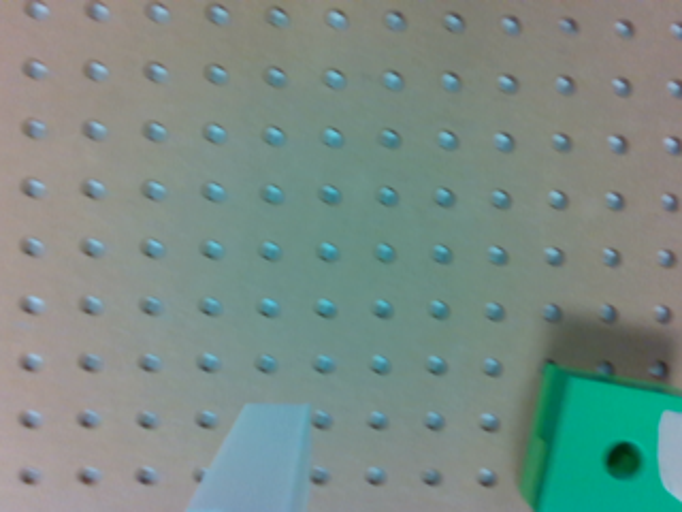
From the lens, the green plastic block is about 0.27 m away.
